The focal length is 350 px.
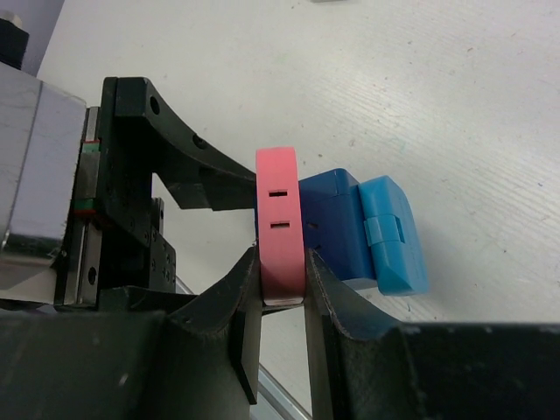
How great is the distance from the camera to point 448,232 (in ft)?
0.81

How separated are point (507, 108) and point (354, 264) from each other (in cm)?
16.9

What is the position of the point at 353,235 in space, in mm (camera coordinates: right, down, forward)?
(32, 10, 166)

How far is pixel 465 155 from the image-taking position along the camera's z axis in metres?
0.24

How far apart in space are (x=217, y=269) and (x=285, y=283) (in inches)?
8.92

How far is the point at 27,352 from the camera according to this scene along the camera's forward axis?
3.2cm

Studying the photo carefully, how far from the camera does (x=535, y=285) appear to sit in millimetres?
221

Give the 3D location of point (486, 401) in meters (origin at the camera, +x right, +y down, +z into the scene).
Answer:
(0.017, 0.016, 0.029)

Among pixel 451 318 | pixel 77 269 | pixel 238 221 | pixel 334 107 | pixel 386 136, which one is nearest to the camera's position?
pixel 77 269

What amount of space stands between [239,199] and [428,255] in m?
0.14

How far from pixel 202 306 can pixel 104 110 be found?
0.309 feet

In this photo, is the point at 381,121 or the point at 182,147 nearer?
the point at 182,147

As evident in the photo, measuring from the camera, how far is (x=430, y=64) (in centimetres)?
25.7

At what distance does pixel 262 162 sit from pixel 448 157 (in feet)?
0.56

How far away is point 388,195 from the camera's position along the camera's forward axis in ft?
0.57

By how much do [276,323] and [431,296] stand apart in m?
0.14

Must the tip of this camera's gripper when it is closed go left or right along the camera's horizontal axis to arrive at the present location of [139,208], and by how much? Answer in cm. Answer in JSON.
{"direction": "left", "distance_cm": 6.6}

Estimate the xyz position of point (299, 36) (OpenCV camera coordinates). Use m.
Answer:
(0.011, -0.163, 0.311)

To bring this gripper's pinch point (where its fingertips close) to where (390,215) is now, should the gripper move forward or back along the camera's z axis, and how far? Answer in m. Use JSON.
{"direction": "forward", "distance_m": 0.020}

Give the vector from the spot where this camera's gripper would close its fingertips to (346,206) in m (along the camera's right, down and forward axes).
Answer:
(0.031, -0.023, 0.020)

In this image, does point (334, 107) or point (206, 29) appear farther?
point (206, 29)

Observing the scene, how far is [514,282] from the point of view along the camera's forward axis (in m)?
0.23

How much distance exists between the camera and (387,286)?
0.536 feet

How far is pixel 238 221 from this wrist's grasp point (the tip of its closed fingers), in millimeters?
189

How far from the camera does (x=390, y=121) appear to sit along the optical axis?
26.9 cm

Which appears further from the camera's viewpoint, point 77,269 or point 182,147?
point 182,147

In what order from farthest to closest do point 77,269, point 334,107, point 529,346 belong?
point 334,107, point 77,269, point 529,346
